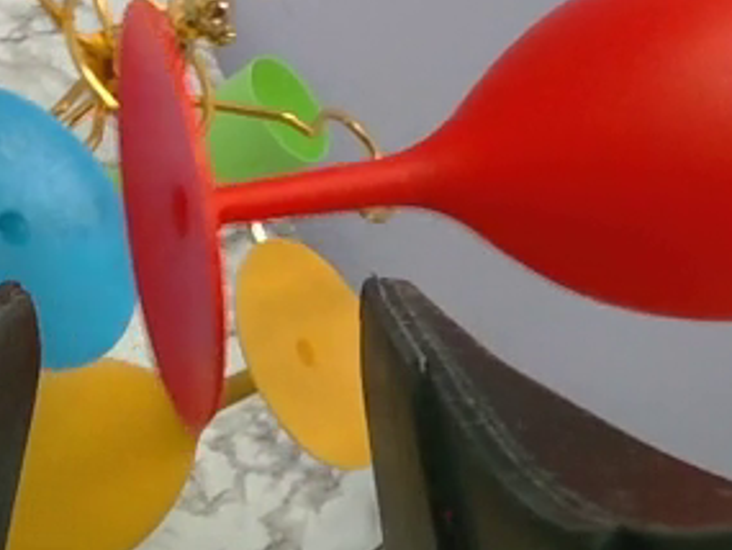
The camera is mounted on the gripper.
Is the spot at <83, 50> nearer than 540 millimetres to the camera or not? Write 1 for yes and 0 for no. 1
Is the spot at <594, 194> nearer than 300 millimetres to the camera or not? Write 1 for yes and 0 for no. 1
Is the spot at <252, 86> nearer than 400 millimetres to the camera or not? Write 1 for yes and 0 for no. 0
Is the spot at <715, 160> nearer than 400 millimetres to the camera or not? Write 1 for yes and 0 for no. 1
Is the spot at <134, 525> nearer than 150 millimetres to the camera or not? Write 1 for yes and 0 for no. 0
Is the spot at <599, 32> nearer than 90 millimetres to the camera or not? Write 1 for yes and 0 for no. 0
